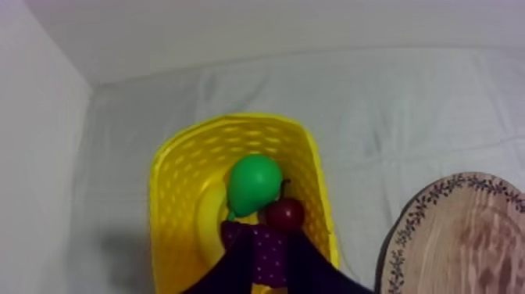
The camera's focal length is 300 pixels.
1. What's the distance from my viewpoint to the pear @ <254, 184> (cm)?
About 37.0 cm.
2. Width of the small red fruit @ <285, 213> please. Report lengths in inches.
About 1.9 in.
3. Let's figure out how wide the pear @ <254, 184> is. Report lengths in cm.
About 7.0 cm.
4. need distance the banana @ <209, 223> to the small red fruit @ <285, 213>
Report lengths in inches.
About 4.1 in.
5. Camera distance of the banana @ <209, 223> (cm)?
About 39.1 cm.
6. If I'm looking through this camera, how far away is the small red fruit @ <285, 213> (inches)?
About 14.2 in.
